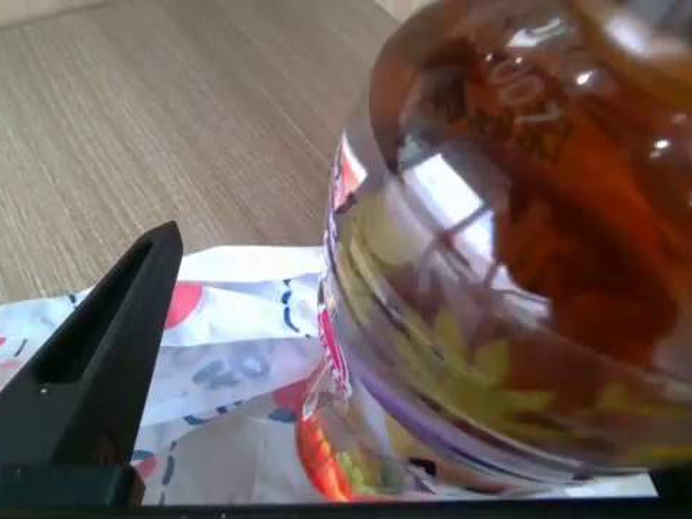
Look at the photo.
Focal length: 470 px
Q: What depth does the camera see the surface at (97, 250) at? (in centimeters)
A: 23.1
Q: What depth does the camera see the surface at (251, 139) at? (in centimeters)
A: 28.5
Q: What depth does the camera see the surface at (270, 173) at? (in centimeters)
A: 27.3
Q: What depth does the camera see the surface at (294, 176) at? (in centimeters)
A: 27.5
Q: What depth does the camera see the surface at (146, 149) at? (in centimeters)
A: 26.9
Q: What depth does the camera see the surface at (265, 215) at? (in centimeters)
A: 25.7
